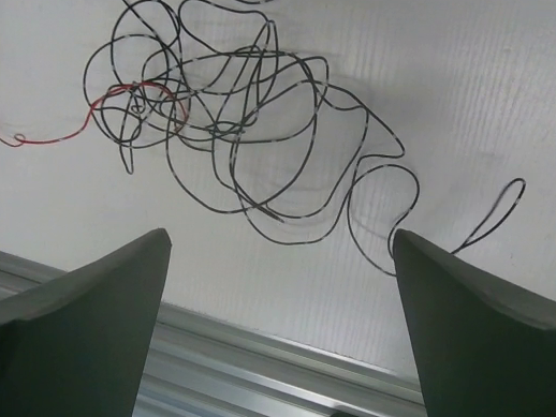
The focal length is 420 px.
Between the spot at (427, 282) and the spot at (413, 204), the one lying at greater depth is the spot at (413, 204).
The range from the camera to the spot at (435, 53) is 23 centimeters.
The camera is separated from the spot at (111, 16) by 28 centimeters.
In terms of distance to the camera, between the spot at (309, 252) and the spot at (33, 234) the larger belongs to the spot at (33, 234).
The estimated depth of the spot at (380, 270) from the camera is 29 centimeters.
